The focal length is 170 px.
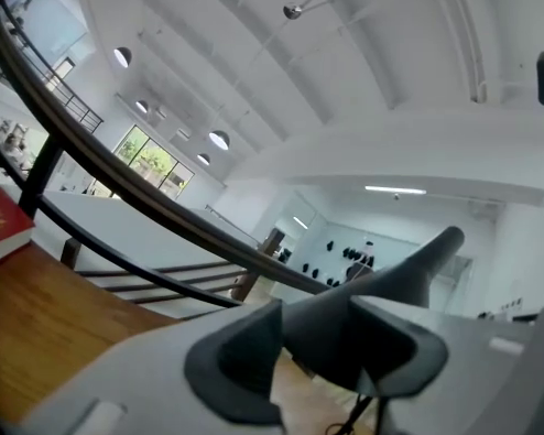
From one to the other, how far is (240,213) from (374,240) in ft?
11.242

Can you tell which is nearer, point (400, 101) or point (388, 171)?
point (388, 171)

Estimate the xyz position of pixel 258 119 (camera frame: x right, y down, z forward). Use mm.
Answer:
(-484, -2780, 4423)

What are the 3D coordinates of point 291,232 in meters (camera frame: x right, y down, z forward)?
(0.531, 0.434, 4.624)

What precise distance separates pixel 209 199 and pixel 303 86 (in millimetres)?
5541

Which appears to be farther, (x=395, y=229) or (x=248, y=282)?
(x=395, y=229)

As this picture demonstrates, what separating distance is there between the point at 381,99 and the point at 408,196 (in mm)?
2277

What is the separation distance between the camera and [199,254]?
2.038 metres

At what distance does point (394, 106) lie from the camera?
188.5 centimetres

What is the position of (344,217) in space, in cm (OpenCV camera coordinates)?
(192.2, -0.2, 415.7)

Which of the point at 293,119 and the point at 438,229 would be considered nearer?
the point at 438,229

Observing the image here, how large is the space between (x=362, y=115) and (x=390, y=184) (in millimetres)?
1842

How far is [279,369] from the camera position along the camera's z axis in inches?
18.47

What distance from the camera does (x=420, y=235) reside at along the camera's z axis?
2.464m

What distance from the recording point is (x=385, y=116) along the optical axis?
196.1cm

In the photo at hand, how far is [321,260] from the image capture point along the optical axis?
4012mm

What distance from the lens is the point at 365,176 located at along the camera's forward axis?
66.38 inches

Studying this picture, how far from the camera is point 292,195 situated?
3.950m

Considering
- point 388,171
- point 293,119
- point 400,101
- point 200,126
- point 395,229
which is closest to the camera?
point 388,171

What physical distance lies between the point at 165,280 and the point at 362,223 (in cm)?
404.7

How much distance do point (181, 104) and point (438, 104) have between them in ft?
24.805

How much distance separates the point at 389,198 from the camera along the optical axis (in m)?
3.383

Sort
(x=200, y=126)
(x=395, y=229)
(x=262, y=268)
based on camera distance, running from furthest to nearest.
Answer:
(x=200, y=126) → (x=395, y=229) → (x=262, y=268)
